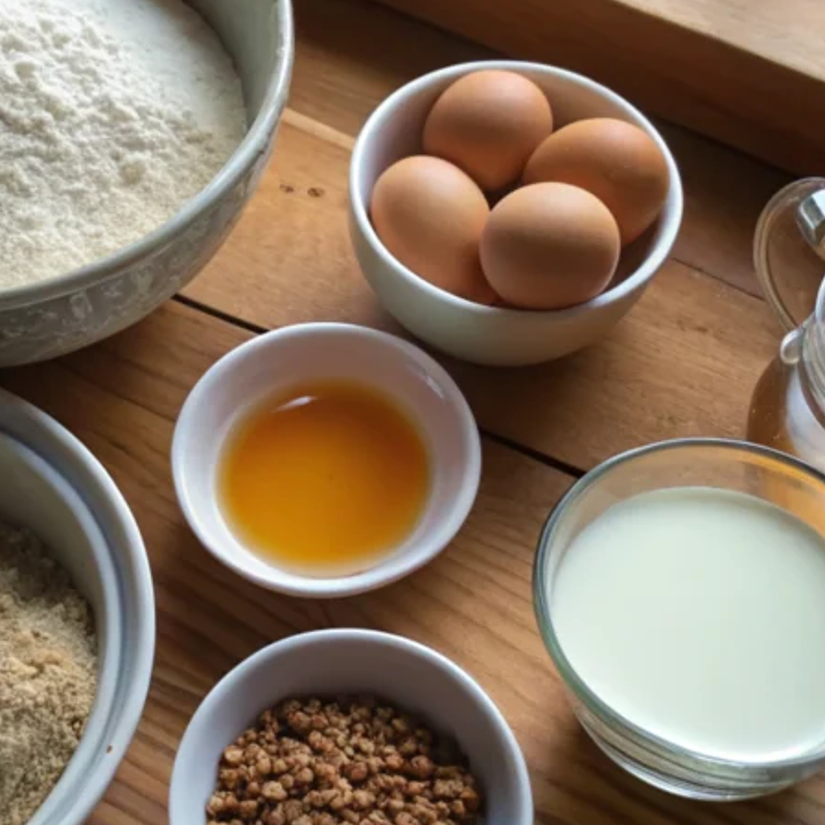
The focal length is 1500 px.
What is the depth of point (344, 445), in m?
0.77
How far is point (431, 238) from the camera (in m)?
0.77
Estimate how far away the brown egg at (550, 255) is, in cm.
73.5
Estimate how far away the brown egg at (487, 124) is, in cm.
79.5
